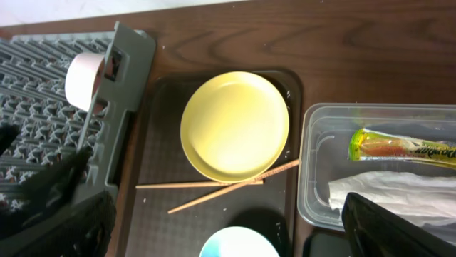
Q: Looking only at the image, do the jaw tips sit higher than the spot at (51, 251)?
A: yep
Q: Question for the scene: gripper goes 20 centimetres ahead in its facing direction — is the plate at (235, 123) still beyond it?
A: yep
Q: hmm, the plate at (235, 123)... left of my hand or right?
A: right
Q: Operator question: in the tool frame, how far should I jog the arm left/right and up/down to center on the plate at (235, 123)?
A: right 1.4 centimetres / down 8.7 centimetres
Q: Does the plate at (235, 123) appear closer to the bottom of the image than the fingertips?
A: nope
